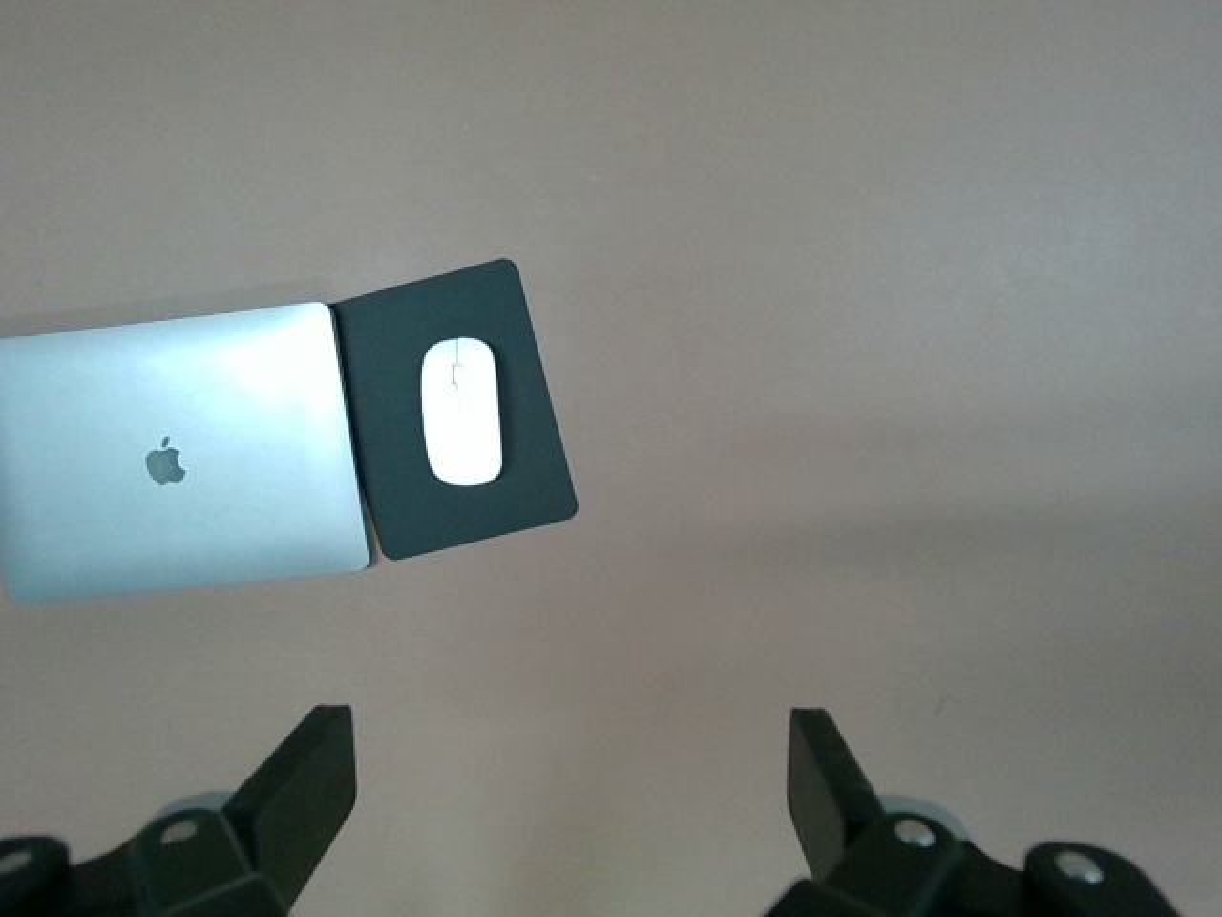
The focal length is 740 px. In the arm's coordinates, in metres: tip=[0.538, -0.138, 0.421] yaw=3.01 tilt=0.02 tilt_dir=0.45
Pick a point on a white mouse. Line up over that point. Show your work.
White mouse: pixel (461, 405)
Spot straight below the gripper: (612, 493)
Gap right in the image ≈ -0.112 m
Gap up in the image ≈ 0.072 m
Image right, in the arm's axes = (cos(yaw), sin(yaw)) = (cos(3.01), sin(3.01)) = (-0.991, 0.131)
Image up, in the arm's axes = (-sin(yaw), cos(yaw)) = (-0.131, -0.991)
Move = gap right × image right + gap up × image up = -0.112 × (-0.991, 0.131) + 0.072 × (-0.131, -0.991) = (0.102, -0.086) m
Target = tip + move = (0.538, -0.138) + (0.102, -0.086) = (0.640, -0.224) m
Distance to move = √(0.102² + (-0.086)²) = 0.133 m
Lined up to begin with (within 0.02 m)? 0.133 ≥ 0.02, so no
